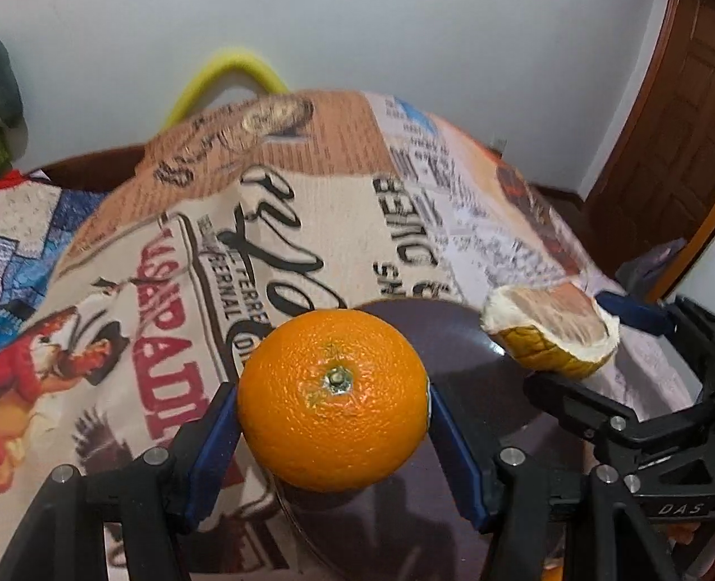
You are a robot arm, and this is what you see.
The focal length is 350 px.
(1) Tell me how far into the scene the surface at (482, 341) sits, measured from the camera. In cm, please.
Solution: 22.8cm.
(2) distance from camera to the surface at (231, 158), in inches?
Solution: 14.3in.
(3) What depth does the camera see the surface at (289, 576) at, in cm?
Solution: 11.2cm.
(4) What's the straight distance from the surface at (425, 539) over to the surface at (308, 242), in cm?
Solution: 23.6cm.
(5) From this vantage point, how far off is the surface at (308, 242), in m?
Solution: 0.288m.
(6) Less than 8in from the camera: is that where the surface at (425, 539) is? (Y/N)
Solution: Y.
